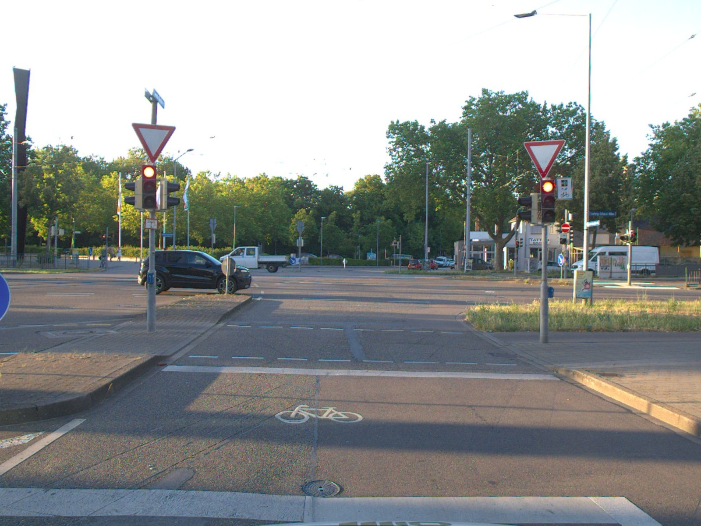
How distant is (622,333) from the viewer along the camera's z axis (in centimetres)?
1567

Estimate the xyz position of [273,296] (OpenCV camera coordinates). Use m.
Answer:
(-2.85, 1.15, 26.04)

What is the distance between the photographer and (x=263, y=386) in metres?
8.79

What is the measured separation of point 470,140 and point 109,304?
144 feet

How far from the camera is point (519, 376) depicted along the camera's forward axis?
10068 mm

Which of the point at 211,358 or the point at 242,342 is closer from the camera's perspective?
the point at 211,358

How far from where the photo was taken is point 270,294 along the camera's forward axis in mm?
26954

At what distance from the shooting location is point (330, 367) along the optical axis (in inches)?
415

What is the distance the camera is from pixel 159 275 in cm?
2546

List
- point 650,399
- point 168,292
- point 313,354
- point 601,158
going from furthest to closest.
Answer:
point 601,158, point 168,292, point 313,354, point 650,399

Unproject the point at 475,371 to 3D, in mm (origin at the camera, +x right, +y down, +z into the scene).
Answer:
(1827, 1516, 10356)

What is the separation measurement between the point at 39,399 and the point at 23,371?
1.97 m

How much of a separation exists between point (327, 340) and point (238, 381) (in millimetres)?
4778

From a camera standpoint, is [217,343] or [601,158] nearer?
[217,343]

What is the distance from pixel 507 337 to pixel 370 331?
9.70 feet

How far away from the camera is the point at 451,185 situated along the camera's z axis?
2548 inches

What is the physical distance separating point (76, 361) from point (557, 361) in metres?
7.35

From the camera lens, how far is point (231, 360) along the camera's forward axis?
35.7 ft

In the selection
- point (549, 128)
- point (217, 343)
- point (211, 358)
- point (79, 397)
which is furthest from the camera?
point (549, 128)

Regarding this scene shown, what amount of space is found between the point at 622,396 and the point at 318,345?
5.93m

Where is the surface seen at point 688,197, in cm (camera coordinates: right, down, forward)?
(2832, -521, 5905)

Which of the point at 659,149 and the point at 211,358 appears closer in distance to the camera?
the point at 211,358

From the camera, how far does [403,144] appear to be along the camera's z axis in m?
66.3
